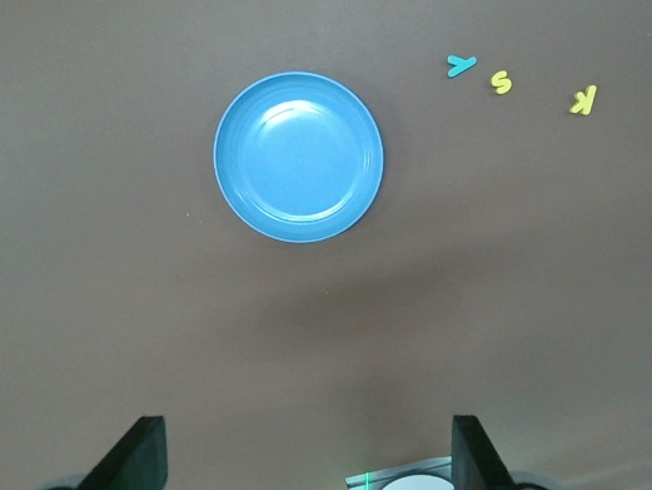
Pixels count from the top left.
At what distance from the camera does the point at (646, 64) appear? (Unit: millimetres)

Depth: 545 mm.

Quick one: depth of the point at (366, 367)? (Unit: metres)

It's about 0.66 m away.

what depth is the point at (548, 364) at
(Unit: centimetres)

Maybe 65 cm.

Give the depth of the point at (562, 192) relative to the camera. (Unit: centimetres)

I'd say 59 cm.

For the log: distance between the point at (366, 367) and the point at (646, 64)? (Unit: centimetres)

About 51 cm.

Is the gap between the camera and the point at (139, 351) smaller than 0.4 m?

no

